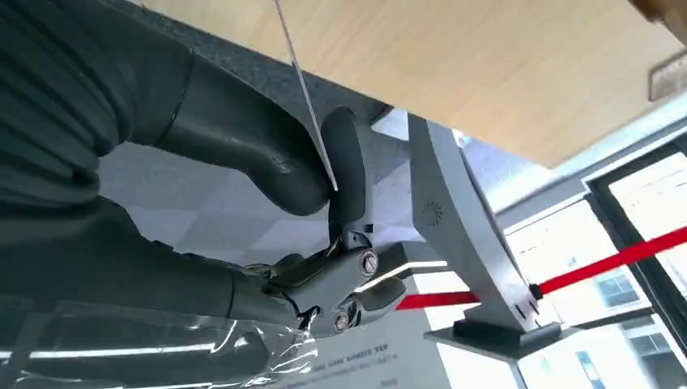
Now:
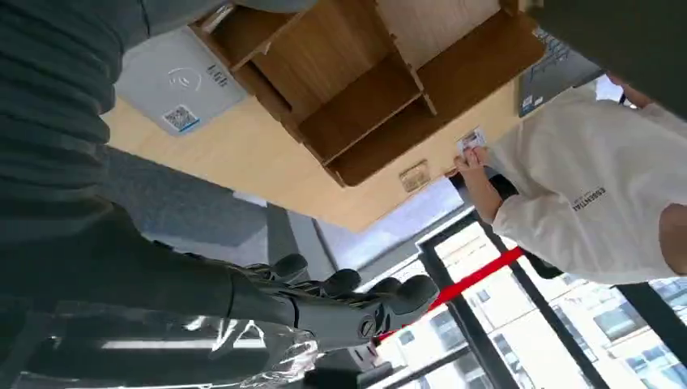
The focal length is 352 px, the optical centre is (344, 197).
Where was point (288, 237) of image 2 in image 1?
[432, 174]
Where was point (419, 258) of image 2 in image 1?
[585, 198]
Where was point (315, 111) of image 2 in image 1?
out of view
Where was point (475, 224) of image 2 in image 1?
[679, 154]
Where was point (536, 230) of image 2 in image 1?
out of view
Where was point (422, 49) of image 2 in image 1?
out of view
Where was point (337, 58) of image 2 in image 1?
out of view
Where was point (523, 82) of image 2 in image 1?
out of view
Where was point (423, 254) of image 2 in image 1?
[591, 194]
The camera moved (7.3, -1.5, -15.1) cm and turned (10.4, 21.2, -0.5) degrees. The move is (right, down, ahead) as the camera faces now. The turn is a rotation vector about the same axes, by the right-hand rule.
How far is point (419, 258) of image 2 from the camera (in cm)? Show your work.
In image 1: (585, 198)
Lens distortion: small
Corrected for the turn = (585, 198) rotated by (-10.4, -21.2, 0.5) degrees = (428, 259)
Shift in x = 428 − 419 = 9 px, too small to triangulate
Depth by eye ≈ 366.2 cm
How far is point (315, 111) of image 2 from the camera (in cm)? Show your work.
In image 1: out of view, so can't triangulate
Depth by eye ≈ 31.3 cm
